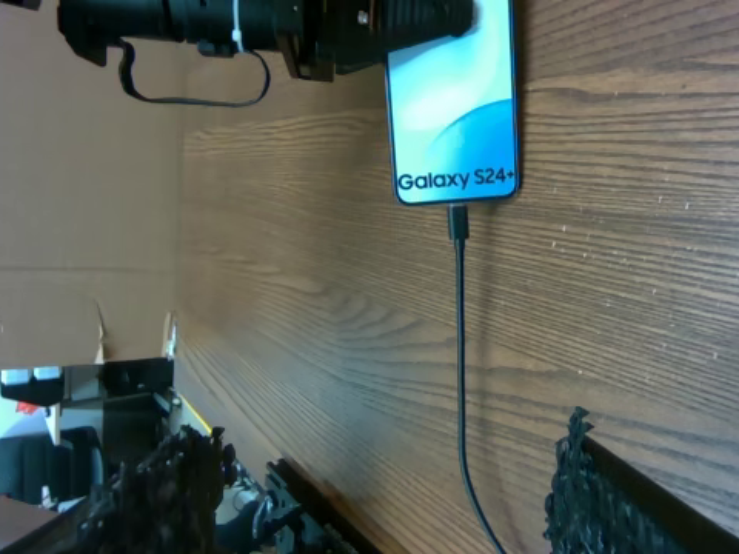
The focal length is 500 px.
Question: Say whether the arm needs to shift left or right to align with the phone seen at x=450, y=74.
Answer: right

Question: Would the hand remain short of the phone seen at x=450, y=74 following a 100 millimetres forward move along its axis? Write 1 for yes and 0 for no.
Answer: 1

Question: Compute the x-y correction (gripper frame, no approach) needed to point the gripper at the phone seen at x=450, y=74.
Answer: right: 32 millimetres; up: 57 millimetres

